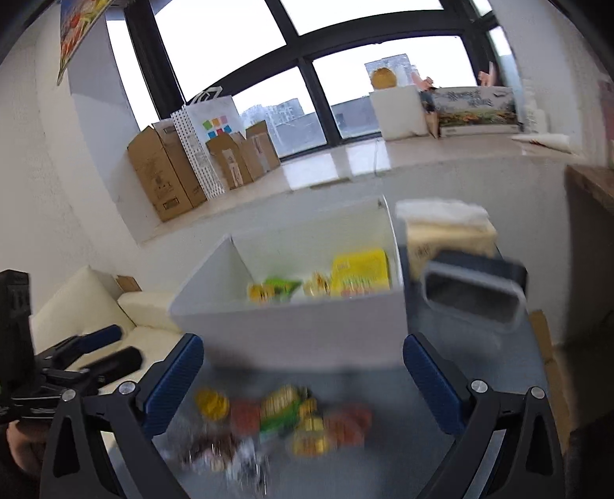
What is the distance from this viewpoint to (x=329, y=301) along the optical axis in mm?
197

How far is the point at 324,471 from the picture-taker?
0.153m

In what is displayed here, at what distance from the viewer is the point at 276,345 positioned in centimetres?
24.8

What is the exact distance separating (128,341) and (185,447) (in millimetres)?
1065

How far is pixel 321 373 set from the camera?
25.9 cm

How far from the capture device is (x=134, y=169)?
79.6 cm

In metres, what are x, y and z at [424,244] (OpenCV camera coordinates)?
(0.156, -0.009, 0.295)

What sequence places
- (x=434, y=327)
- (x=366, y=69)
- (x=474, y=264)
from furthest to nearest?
(x=366, y=69), (x=434, y=327), (x=474, y=264)

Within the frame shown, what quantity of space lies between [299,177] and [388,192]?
24.5 centimetres

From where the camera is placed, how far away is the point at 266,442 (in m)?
0.195

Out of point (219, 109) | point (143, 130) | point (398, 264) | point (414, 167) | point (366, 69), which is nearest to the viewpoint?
point (398, 264)

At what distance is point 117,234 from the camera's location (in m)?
0.817

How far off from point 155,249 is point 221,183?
0.351 m

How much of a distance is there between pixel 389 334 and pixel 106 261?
142.5cm

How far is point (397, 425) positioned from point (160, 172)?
100.5 cm

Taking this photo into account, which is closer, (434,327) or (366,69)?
(434,327)

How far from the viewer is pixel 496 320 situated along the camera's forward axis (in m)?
0.206

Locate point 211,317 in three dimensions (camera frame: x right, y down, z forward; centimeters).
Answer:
(-10.4, 7.3, 24.2)

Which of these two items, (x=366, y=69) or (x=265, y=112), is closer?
(x=366, y=69)

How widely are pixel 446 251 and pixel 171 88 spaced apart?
1.431 metres

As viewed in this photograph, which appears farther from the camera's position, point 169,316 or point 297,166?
point 297,166

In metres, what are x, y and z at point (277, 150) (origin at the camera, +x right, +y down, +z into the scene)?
(-0.131, -0.459, 1.049)

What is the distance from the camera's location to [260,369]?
0.950 feet
